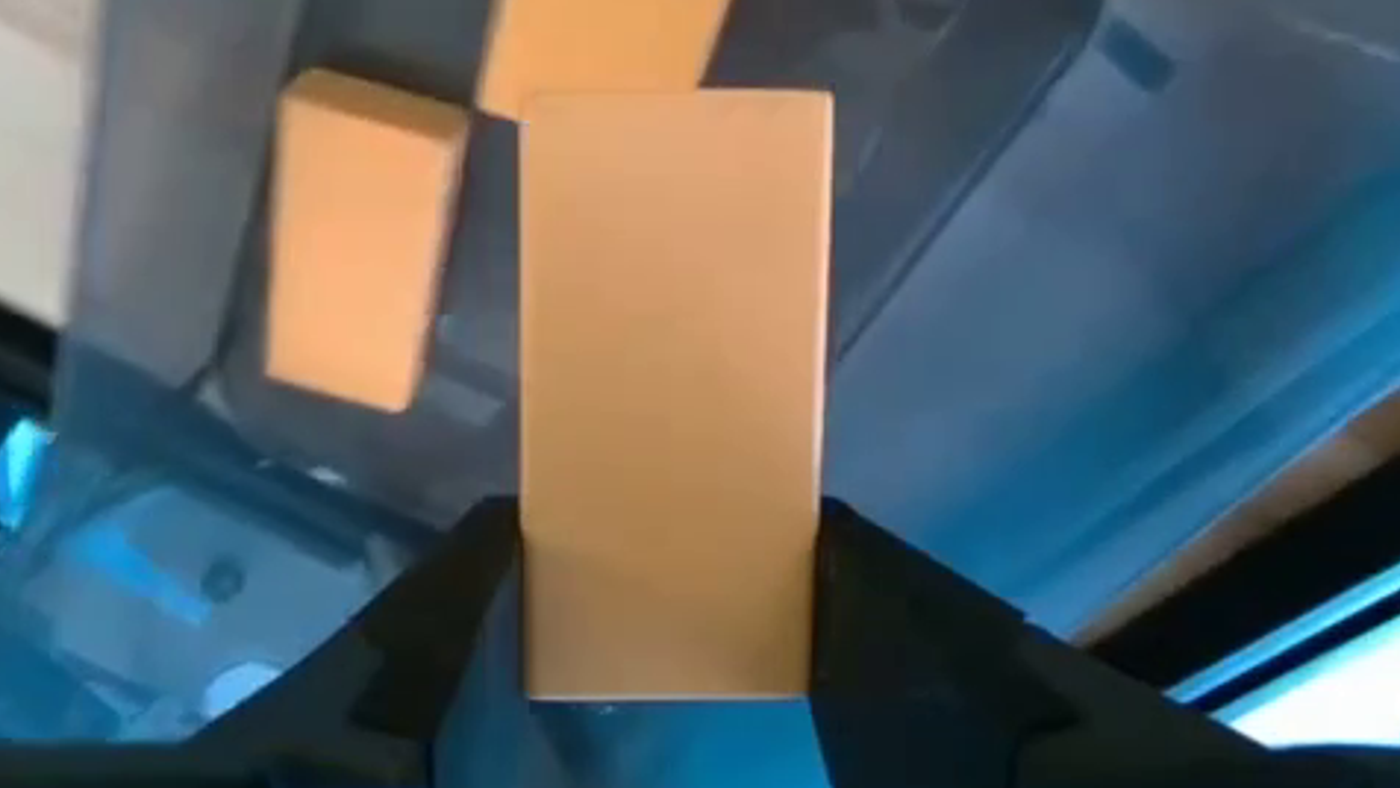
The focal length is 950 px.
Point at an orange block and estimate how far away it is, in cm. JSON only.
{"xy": [372, 139], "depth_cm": 17.1}
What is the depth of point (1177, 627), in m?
0.22
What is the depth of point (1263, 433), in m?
0.19
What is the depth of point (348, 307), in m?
0.19
